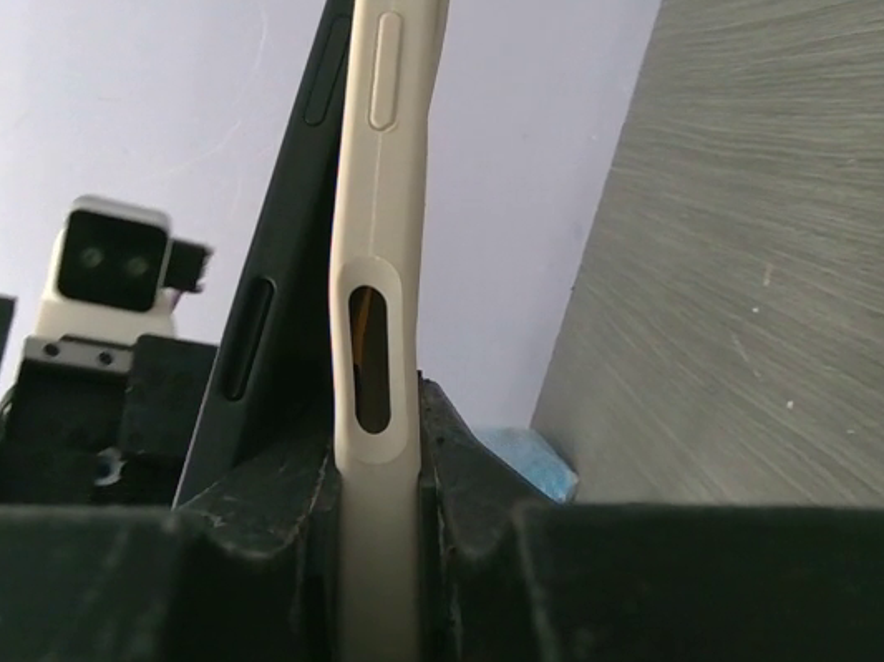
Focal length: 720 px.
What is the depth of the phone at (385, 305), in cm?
10.0
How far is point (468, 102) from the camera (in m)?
0.626
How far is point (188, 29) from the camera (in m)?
0.594
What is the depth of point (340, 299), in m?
0.099
